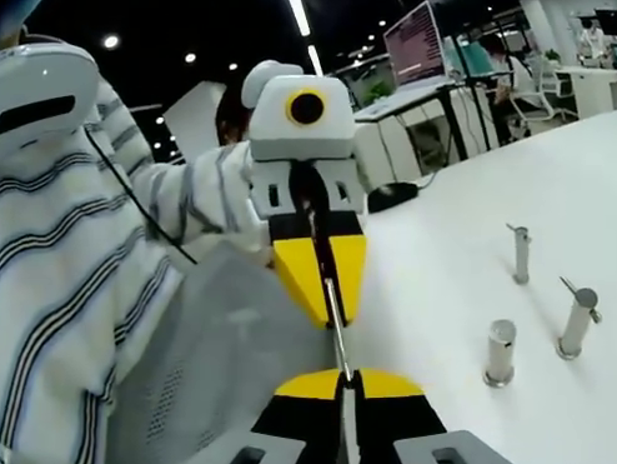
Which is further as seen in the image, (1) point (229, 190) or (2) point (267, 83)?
(1) point (229, 190)

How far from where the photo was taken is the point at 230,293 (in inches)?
10.15

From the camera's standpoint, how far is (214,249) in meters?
0.278

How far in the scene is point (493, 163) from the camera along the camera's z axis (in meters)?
0.442

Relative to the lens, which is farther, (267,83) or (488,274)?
(488,274)

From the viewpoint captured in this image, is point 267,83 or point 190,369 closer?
point 267,83

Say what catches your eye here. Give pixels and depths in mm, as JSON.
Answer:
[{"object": "cotter pin", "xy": [335, 324], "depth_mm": 115}, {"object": "bare pin", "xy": [500, 350], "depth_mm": 123}]

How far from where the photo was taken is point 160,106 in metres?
4.007

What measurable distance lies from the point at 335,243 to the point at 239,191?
189mm

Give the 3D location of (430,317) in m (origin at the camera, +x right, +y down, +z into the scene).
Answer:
(0.122, 0.085, 0.237)

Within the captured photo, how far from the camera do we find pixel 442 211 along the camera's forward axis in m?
0.387

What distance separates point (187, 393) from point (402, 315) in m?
0.223

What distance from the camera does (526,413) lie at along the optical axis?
10.5cm

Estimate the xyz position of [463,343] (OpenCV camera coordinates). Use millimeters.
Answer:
(137, 98, 190)

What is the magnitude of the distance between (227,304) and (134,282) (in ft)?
0.319

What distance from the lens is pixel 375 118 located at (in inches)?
22.37

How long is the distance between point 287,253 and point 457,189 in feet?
1.364

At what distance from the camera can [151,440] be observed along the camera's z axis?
119 mm
